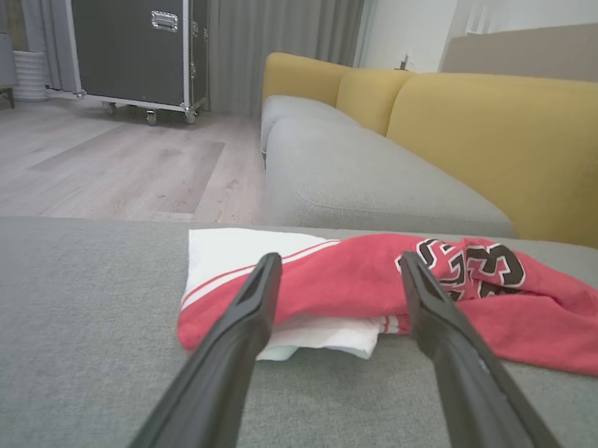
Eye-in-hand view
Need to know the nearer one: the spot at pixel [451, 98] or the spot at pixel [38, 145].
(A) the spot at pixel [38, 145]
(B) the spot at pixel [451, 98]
B
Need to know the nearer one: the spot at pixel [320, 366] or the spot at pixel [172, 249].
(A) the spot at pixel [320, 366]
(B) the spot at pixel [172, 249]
A
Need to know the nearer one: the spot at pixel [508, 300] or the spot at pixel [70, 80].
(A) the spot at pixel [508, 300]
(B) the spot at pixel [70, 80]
A
